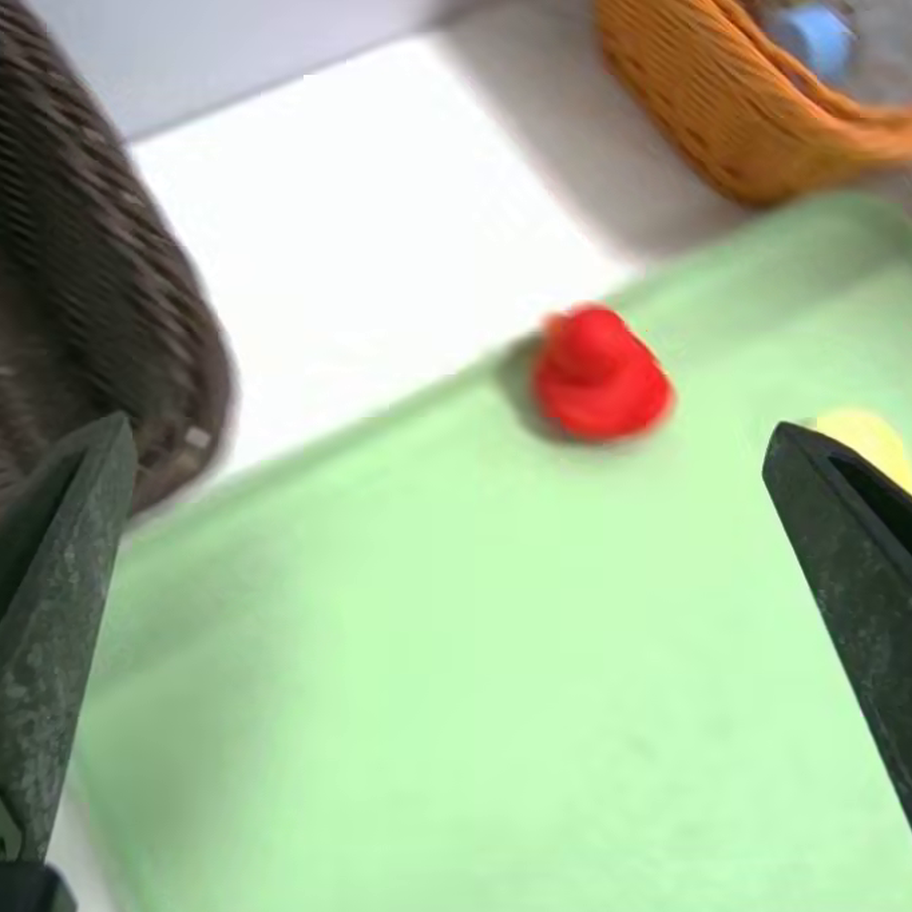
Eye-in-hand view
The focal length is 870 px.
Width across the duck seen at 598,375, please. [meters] 0.045 m.
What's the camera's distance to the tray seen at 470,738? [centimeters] 27.9 cm.
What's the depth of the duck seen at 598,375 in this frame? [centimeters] 30.1 cm.
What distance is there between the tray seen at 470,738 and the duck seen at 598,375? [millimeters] 131 mm.
